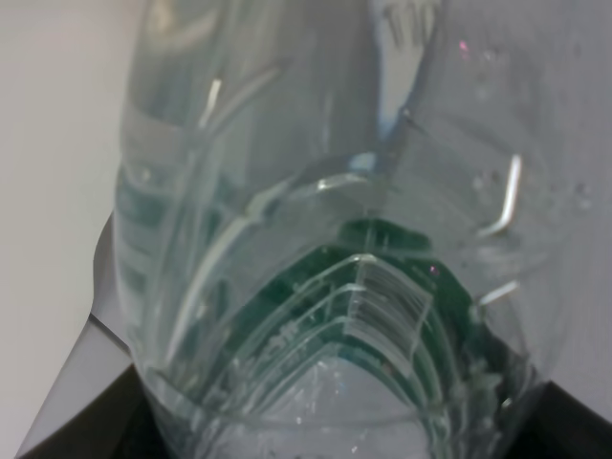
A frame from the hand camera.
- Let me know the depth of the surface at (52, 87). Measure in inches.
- around 7.8 inches
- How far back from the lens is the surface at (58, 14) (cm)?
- around 18.6 centimetres
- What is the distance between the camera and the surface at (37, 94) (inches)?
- around 7.7 inches
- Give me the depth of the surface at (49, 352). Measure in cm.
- around 28.5 centimetres
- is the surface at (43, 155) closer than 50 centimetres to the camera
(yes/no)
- yes
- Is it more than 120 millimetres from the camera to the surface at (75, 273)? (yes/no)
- yes
